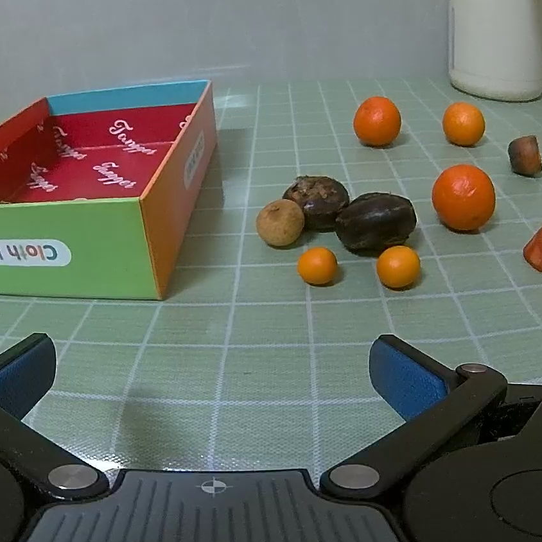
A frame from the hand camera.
Toward the tan round fruit at pixel (280, 221), the reddish-orange fruit at pixel (462, 192) needs a camera-frame move of 10.3 cm to the left, 1.6 cm down and 1.5 cm forward.
If the robot picked up the brownish fruit at pixel (319, 198), it would carry it to the colourful box at pixel (45, 223) by moving it to the left in the frame.
